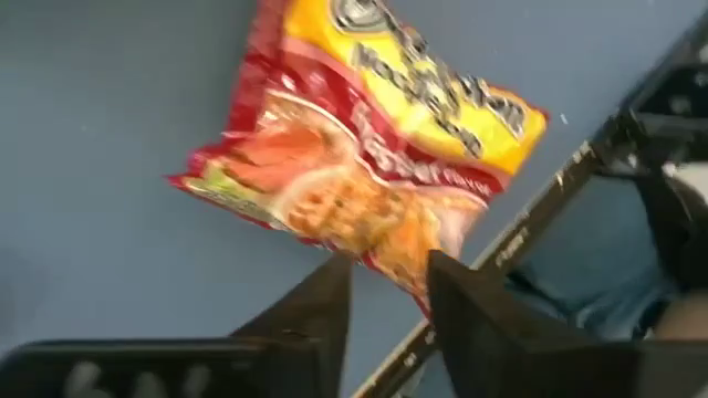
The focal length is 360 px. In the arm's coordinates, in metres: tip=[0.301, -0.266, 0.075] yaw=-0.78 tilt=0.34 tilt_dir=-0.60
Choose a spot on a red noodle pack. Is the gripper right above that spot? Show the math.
Red noodle pack: pixel (365, 166)
Where the gripper would land: (365, 239)
Error right in the image: about 0.002 m
Error up in the image: about 0.027 m
Image right, in the arm's axes = (cos(yaw), sin(yaw)) = (cos(-0.78), sin(-0.78)) = (0.711, -0.703)
Image up, in the arm's axes = (-sin(yaw), cos(yaw)) = (0.703, 0.711)
Move = error right * image right + error up * image up = 0.002 * (0.711, -0.703) + 0.027 * (0.703, 0.711) = (0.020, 0.018) m
Goal = tip + move = (0.301, -0.266) + (0.020, 0.018) = (0.321, -0.248) m
Length of the move = sqrt(0.020^2 + 0.018^2) = 0.027 m
Lined up (within 0.02 m)? 0.027 >= 0.02, so no
